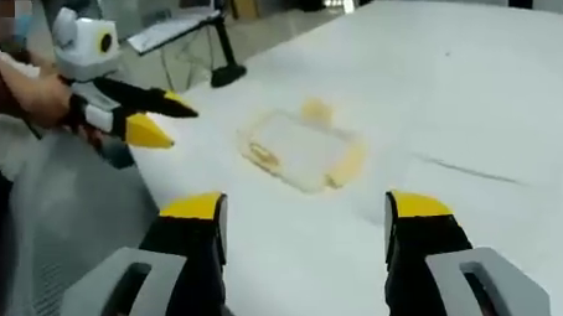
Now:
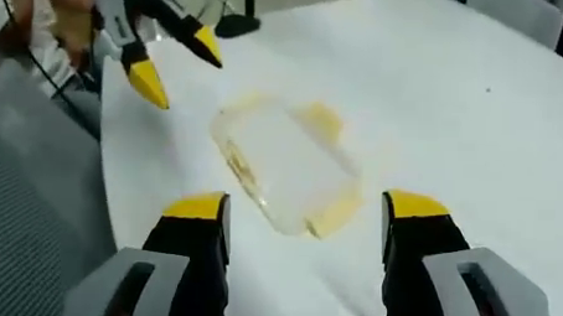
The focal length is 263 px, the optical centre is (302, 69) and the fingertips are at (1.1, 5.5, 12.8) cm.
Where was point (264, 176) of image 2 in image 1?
[285, 159]
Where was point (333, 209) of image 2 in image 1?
[343, 166]
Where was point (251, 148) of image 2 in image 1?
[268, 144]
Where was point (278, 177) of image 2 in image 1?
[296, 158]
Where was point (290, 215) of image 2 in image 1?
[312, 180]
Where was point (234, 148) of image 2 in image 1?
[257, 146]
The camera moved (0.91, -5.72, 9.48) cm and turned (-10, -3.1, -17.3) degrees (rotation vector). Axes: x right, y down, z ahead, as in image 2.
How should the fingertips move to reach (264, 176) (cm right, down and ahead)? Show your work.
In image 1: (285, 159)
Lens distortion: small
Corrected for the turn = (285, 159) rotated by (10, 3.1, 17.3) degrees = (281, 104)
Shift in y = 104 - 176 = -72 px
Pixels from centre = 104 - 69 = 35 px
Depth = (focal length · move down - pixels from centre · move ahead) / shift = (263 · (-5.72) - 35 · 9.48) / (-72) = (-1504.36 - 331.8) / (-72) = -1836.16 / (-72) = 25.5 cm
Right of the camera ≈ -3.9 cm
Down from the camera ≈ 11.1 cm
From the fingertips = (right, down, depth) - fingertips = (-3.9, 11.1, 25.5) - (1.1, 5.5, 12.8) = (-5.0, 5.6, 12.7) cm
Is that point where the fingertips would close? no
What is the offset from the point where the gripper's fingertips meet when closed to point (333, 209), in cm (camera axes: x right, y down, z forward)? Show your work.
In image 1: (343, 166)
Lens distortion: too large to triangulate
Estimated depth ≈ 22.6 cm
Right of the camera ≈ 2.9 cm
Down from the camera ≈ 13.5 cm
From the fingertips = (right, down, depth) - fingertips = (2.9, 13.5, 22.6) - (1.1, 5.5, 12.8) = (1.8, 8.0, 9.8) cm
Is that point where the fingertips would close? no
